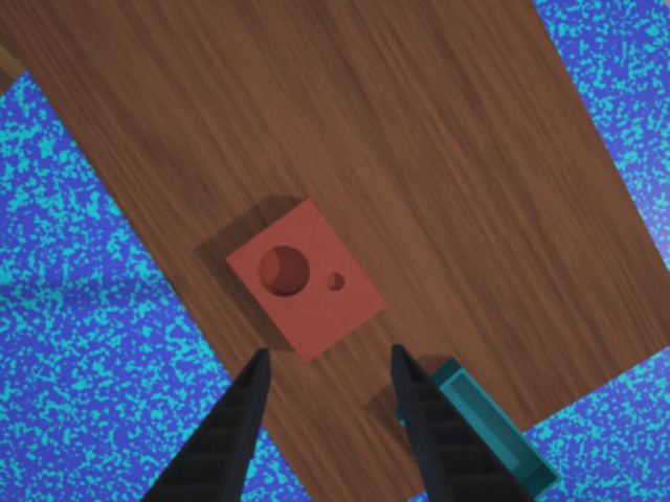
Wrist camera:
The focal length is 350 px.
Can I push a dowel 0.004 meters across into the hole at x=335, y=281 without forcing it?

yes

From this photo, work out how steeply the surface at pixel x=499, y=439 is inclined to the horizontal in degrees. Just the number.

0

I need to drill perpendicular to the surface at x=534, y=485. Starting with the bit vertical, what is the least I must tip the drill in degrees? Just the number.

90

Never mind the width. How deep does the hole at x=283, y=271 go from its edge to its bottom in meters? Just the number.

0.013

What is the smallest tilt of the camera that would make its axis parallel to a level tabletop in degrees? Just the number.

85

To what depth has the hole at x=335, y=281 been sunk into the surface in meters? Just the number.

0.004

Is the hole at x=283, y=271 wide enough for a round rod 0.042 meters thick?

no

